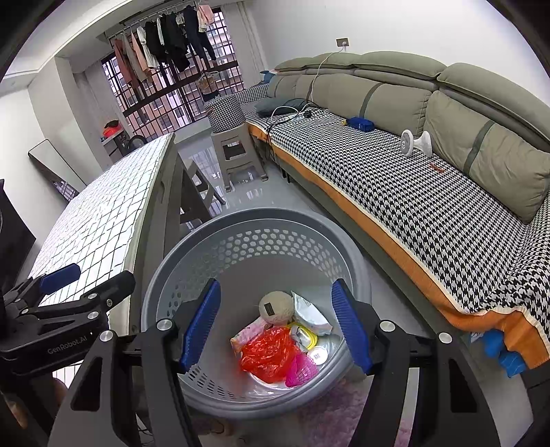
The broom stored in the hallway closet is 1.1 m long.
- what is distance of the point seen at (x=311, y=315) to the camera
Answer in meters. Roughly is fine. Digits only.
= 0.37
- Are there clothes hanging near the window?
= Yes, there are.
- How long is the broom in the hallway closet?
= 1.1 m
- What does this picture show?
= A room with a long cushioned bench, a white tiled table and hanging clothes, with a gripper above a round gray tub holding several small items.
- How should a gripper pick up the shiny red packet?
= Pinch it gently, without crushing it.
